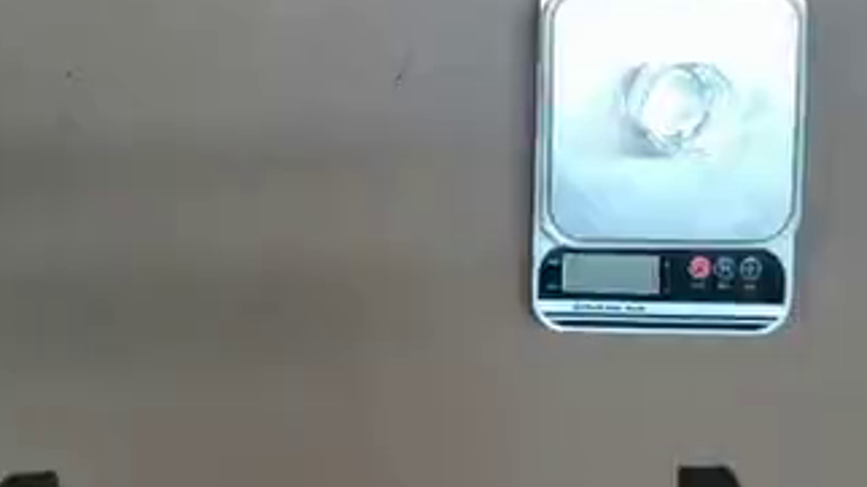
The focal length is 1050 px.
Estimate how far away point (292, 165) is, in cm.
60.2
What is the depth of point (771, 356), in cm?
60.8
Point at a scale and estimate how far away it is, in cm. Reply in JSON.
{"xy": [669, 84], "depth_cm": 56.2}
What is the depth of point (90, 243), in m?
0.606
